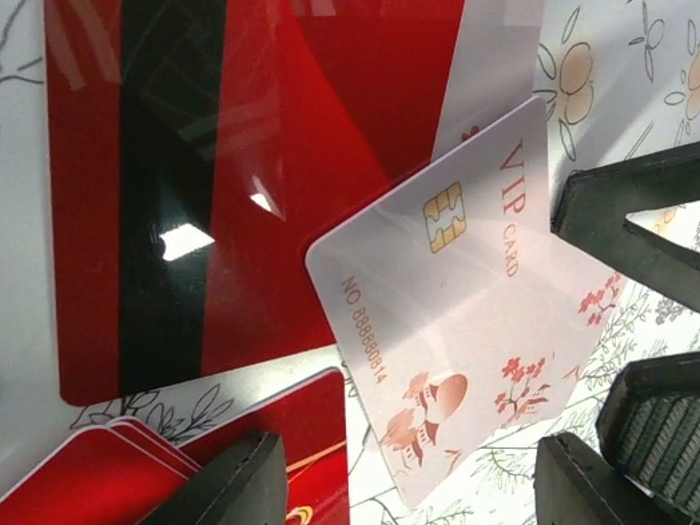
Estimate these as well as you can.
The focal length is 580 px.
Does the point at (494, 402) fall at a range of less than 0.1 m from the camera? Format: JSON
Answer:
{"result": false}
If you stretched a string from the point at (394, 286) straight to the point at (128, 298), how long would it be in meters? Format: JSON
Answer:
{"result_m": 0.045}
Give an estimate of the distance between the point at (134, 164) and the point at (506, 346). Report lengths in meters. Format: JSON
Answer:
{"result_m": 0.098}
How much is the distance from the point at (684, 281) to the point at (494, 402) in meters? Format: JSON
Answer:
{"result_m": 0.054}
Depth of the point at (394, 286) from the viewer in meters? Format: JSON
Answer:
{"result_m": 0.102}
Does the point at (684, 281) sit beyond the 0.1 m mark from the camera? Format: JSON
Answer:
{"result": true}
